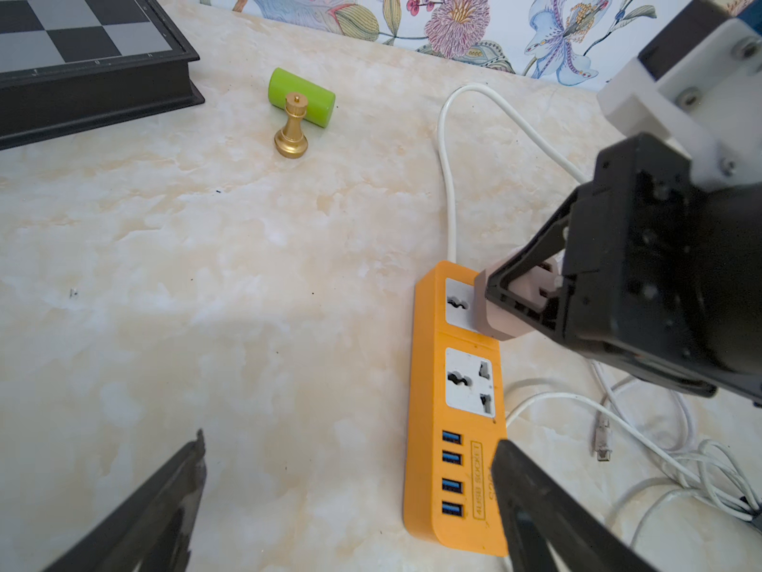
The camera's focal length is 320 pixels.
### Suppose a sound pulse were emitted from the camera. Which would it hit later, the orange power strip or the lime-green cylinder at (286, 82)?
The lime-green cylinder

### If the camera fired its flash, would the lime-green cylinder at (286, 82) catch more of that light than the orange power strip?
No

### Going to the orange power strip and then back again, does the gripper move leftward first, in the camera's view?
No

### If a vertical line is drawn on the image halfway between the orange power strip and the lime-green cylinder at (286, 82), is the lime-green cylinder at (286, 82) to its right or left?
Left

